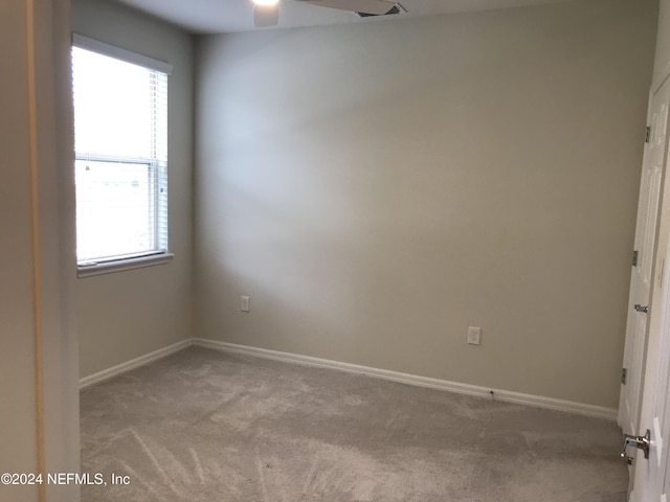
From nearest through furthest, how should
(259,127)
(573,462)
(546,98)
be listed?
1. (573,462)
2. (546,98)
3. (259,127)

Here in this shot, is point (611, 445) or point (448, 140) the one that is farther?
point (448, 140)

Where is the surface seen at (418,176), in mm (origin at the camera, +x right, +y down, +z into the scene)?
(571, -514, 3607)

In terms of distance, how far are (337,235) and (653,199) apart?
79.7 inches

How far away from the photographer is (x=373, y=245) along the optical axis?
379cm

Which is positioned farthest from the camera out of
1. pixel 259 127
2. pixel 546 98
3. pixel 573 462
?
pixel 259 127

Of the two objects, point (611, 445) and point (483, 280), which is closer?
point (611, 445)

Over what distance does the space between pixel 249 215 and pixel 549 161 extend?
2228 millimetres

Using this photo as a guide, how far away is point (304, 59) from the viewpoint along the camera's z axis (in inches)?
152

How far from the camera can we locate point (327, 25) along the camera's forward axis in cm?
376

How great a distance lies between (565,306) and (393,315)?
114cm

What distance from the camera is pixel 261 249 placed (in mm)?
4184

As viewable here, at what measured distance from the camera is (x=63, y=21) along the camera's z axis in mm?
742

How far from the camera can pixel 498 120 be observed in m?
3.37

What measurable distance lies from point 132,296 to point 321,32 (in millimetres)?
2365

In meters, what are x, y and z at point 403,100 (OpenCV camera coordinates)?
(0.47, -1.03, 3.60)

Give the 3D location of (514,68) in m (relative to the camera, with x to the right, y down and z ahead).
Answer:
(1.13, -1.15, 3.30)

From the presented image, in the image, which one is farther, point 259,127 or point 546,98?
point 259,127

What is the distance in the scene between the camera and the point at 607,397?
328cm

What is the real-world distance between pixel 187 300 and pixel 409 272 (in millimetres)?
1929

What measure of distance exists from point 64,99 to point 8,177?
0.15 m

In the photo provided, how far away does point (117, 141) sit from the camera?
3.65m

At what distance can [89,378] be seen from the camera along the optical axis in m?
3.53
